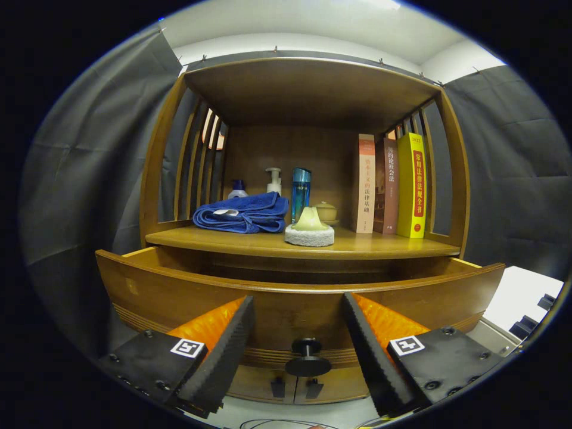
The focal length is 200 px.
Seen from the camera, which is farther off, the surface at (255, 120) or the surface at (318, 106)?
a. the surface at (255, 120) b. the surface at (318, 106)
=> a.
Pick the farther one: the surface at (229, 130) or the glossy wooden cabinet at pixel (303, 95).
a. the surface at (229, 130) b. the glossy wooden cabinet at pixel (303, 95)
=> a.
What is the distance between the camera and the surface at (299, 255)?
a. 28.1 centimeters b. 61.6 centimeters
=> a.
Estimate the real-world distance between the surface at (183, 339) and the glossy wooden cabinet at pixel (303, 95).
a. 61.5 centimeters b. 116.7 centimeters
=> a.
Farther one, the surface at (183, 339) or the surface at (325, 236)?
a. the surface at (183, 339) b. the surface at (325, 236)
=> b.
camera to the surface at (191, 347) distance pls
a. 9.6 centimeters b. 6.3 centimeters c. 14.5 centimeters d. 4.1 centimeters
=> b.
